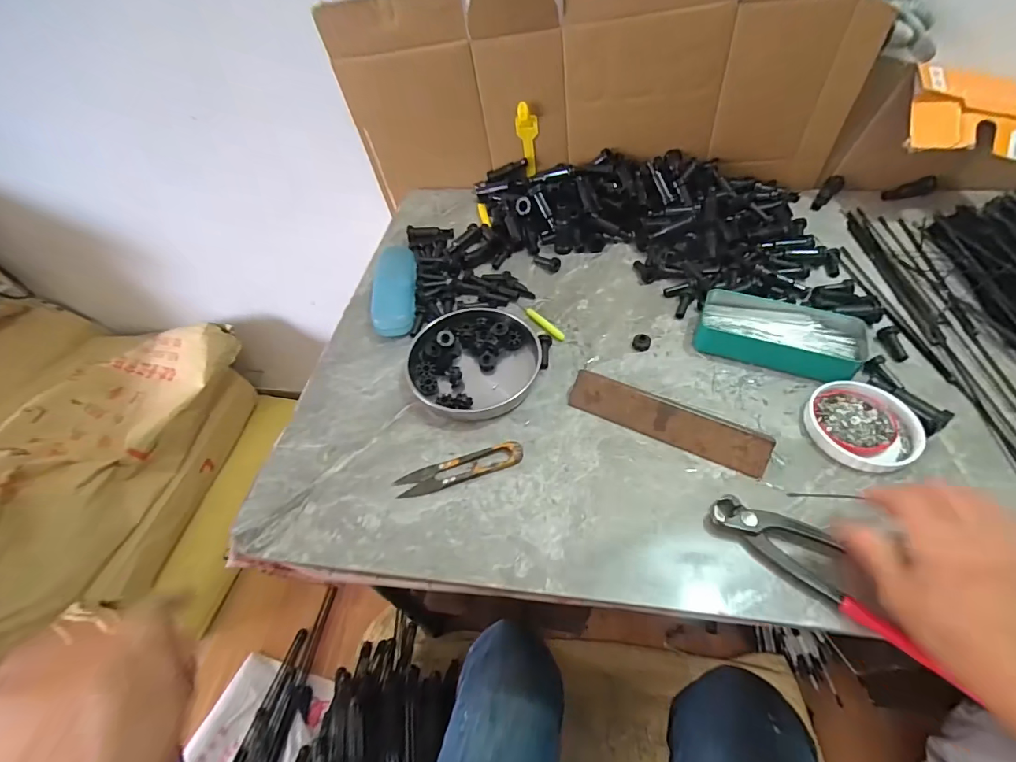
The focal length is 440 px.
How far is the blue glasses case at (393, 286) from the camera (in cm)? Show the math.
Edges: (395, 245), (392, 338)
Actual span ≈ 11.6 cm
Apparent span = √((395 − 392)² + (338 − 245)²) = 93 px
Depth = focal length × actual span ÷ apparent span = 440 × 11.6 ÷ 93 = 54.9 cm
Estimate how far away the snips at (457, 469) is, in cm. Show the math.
Edges: (397, 496), (522, 454)
Actual span ≈ 12.0 cm
Apparent span = √((522 − 397)² + (496 − 454)²) = 132 px
Depth = focal length × actual span ÷ apparent span = 440 × 12.0 ÷ 132 = 40.0 cm
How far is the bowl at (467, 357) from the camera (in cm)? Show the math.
Edges: (407, 362), (544, 362)
Actual span ≈ 14.7 cm
Apparent span = 544 − 407 = 137 px
Depth = focal length × actual span ÷ apparent span = 440 × 14.7 ÷ 137 = 47.2 cm
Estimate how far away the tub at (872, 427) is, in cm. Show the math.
Edges: (807, 400), (920, 456)
Actual span ≈ 11.6 cm
Apparent span = √((920 − 807)² + (456 − 400)²) = 126 px
Depth = focal length × actual span ÷ apparent span = 440 × 11.6 ÷ 126 = 40.5 cm
